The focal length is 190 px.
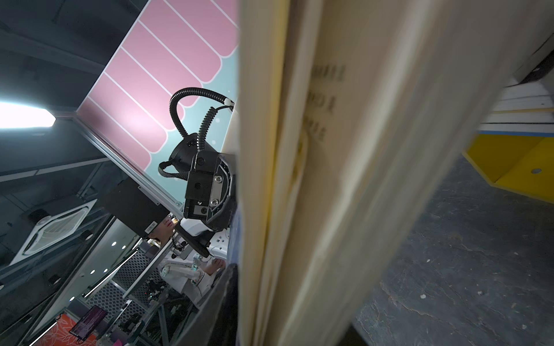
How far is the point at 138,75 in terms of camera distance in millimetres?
681

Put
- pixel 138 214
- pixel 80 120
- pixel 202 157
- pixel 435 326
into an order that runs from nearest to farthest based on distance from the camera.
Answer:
pixel 202 157 → pixel 435 326 → pixel 80 120 → pixel 138 214

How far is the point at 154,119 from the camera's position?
704mm

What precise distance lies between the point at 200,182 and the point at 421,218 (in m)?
0.449

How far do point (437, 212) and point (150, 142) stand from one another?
34.17 inches

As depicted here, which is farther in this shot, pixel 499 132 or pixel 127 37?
pixel 127 37

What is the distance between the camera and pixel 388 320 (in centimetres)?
32.8

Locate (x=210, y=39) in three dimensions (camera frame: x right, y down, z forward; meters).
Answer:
(-0.210, -0.400, 0.655)

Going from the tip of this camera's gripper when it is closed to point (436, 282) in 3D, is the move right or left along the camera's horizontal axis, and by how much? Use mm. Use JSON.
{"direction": "right", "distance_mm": 264}

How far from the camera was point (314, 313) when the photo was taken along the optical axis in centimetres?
5.2

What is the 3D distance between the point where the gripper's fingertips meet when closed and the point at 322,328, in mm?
43

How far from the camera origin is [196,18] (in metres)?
0.646

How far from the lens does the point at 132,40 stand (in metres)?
0.664

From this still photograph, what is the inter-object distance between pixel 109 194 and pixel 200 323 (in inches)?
38.42

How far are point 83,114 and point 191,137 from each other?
0.744 metres

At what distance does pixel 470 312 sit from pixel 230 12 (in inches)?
33.91

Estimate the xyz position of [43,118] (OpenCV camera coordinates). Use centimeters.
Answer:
(-68.3, -13.1, 57.4)

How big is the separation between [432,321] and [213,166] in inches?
14.61

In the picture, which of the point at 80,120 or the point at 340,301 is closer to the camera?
the point at 340,301

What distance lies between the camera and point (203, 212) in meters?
0.195

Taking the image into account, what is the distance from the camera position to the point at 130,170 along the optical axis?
0.711 m

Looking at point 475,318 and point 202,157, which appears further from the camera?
point 475,318

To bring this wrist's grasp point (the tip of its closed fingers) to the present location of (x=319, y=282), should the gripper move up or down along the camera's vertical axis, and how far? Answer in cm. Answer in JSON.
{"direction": "up", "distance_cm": 2.3}

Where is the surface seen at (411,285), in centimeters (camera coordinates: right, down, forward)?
(24.1, 19.5, 33.6)

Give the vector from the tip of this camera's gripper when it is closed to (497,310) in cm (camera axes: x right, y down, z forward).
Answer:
(28.1, 11.8, 14.6)

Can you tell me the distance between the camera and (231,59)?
662 mm

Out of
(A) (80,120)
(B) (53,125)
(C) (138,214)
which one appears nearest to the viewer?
(B) (53,125)
